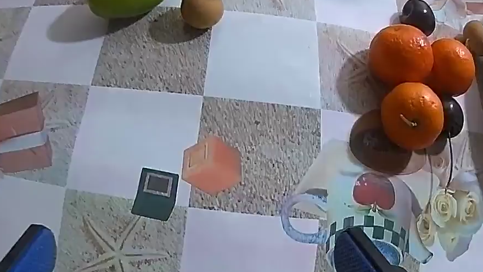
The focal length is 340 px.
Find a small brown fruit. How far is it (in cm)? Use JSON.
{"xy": [201, 7], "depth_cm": 18.4}
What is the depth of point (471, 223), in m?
0.151
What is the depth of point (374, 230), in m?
0.155
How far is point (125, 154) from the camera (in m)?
0.178
